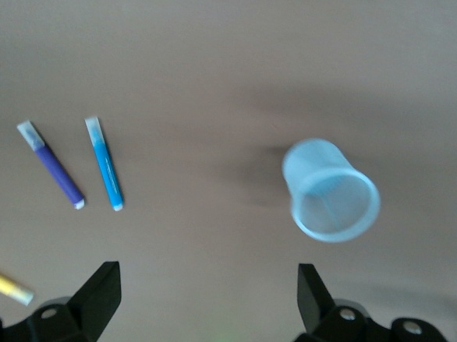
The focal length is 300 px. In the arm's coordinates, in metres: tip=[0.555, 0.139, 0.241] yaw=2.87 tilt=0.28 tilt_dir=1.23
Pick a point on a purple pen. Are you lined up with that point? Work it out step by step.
Purple pen: pixel (42, 151)
Spot straight below the gripper: (225, 134)
Error right in the image: about -0.240 m
Error up in the image: about -0.018 m
Image right, in the arm's axes = (cos(yaw), sin(yaw)) = (cos(2.87), sin(2.87)) = (-0.963, 0.268)
Image up, in the arm's axes = (-sin(yaw), cos(yaw)) = (-0.268, -0.963)
Move = error right * image right + error up * image up = -0.240 * (-0.963, 0.268) + (-0.018) * (-0.268, -0.963) = (0.236, -0.047) m
Target = tip + move = (0.555, 0.139) + (0.236, -0.047) = (0.791, 0.092) m
Length of the move = sqrt(0.236^2 + (-0.047)^2) = 0.241 m
Lined up (within 0.02 m)? 0.241 >= 0.02, so no
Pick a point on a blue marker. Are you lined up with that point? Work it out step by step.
Blue marker: pixel (100, 147)
Spot straight below the gripper: (225, 134)
Error right in the image: about -0.163 m
Error up in the image: about -0.014 m
Image right, in the arm's axes = (cos(yaw), sin(yaw)) = (cos(2.87), sin(2.87)) = (-0.963, 0.268)
Image up, in the arm's axes = (-sin(yaw), cos(yaw)) = (-0.268, -0.963)
Move = error right * image right + error up * image up = -0.163 * (-0.963, 0.268) + (-0.014) * (-0.268, -0.963) = (0.161, -0.030) m
Target = tip + move = (0.555, 0.139) + (0.161, -0.030) = (0.716, 0.109) m
Length of the move = sqrt(0.161^2 + (-0.030)^2) = 0.164 m
Lined up (within 0.02 m)? 0.164 >= 0.02, so no
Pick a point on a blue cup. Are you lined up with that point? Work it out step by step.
Blue cup: pixel (335, 200)
Spot straight below the gripper: (225, 134)
Error right in the image: about 0.141 m
Error up in the image: about -0.080 m
Image right, in the arm's axes = (cos(yaw), sin(yaw)) = (cos(2.87), sin(2.87)) = (-0.963, 0.268)
Image up, in the arm's axes = (-sin(yaw), cos(yaw)) = (-0.268, -0.963)
Move = error right * image right + error up * image up = 0.141 * (-0.963, 0.268) + (-0.080) * (-0.268, -0.963) = (-0.114, 0.115) m
Target = tip + move = (0.555, 0.139) + (-0.114, 0.115) = (0.441, 0.254) m
Length of the move = sqrt((-0.114)^2 + 0.115^2) = 0.162 m
Lined up (within 0.02 m)? 0.162 >= 0.02, so no
